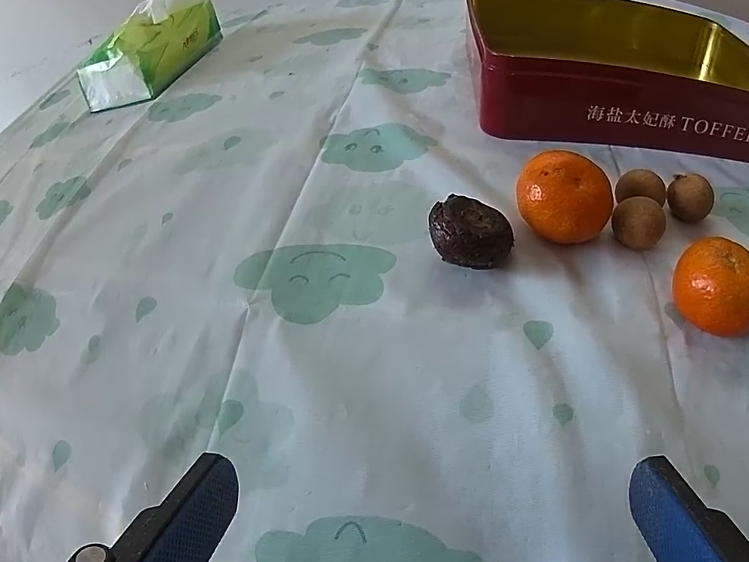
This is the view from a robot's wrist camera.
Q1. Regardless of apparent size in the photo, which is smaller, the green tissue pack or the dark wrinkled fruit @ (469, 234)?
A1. the dark wrinkled fruit

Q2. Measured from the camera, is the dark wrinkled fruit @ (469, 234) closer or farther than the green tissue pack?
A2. closer

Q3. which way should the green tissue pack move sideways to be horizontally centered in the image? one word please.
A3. right

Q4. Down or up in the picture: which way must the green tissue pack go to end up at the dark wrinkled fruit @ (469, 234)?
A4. down

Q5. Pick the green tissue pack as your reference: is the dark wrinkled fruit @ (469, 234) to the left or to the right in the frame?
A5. right

